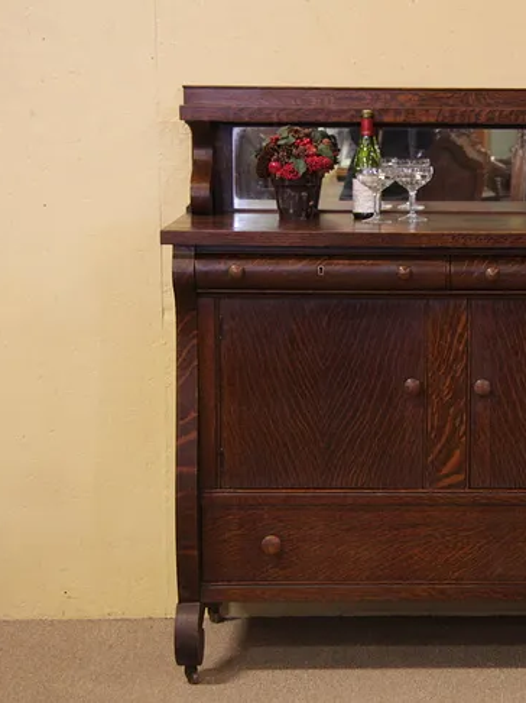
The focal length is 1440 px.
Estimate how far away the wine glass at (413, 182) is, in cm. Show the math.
Endpoints: (412, 158), (412, 222)
Real size: about 14.0 cm
Size in pixels = 222 - 158 = 64 px
Depth = focal length * real size / size in pixels = 1440 * 14.0 / 64 = 315.0 cm
